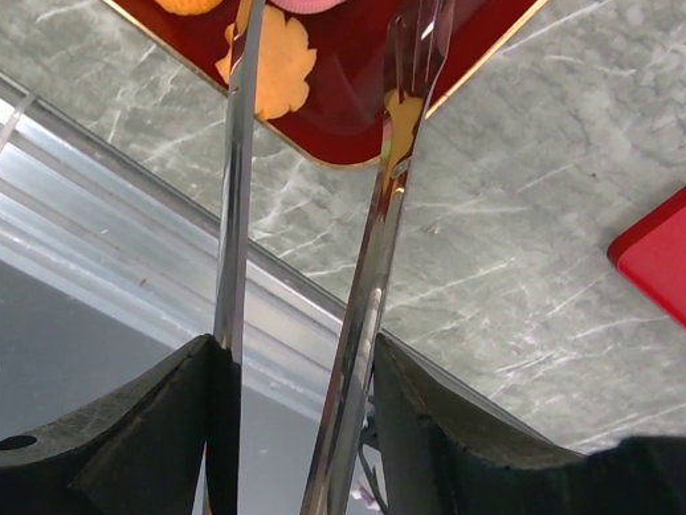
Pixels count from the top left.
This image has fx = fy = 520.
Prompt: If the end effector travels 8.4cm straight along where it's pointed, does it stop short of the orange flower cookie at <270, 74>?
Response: Yes

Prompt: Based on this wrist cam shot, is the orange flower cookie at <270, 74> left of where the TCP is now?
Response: Yes

